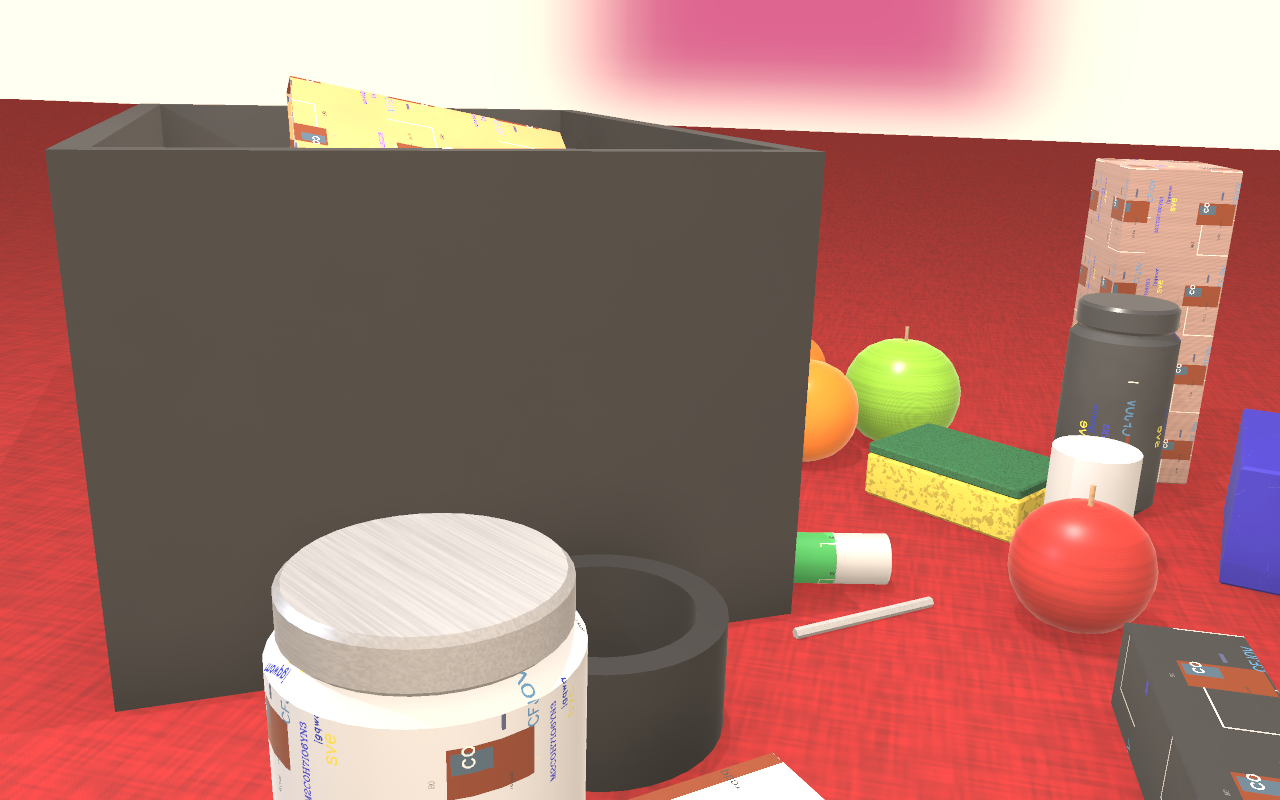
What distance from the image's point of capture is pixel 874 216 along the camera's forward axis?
80.34 inches

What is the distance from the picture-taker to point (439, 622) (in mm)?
251

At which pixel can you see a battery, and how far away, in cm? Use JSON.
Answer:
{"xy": [842, 558], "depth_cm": 55.7}

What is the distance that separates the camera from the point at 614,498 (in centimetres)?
48.9

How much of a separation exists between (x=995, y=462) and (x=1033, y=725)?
9.17 inches

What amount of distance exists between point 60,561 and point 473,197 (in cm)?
31.8

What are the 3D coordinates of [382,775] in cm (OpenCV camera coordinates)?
(-5.8, 8.4, 24.8)

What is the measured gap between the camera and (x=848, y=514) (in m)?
0.661

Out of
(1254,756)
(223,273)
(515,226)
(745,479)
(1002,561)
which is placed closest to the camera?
(1254,756)

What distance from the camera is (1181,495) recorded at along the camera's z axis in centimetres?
70.7

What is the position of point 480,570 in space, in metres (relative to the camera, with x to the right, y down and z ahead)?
(-0.040, 0.043, 0.277)

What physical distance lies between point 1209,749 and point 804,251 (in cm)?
24.6

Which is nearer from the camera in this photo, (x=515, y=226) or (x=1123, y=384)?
(x=515, y=226)

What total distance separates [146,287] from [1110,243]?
568mm

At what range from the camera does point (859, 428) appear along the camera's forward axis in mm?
776

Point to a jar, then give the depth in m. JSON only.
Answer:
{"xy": [1122, 376], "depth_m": 0.639}

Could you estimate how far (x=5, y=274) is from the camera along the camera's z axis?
4.235 ft

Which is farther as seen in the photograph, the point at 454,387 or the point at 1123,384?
the point at 1123,384

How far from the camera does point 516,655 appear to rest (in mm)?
254
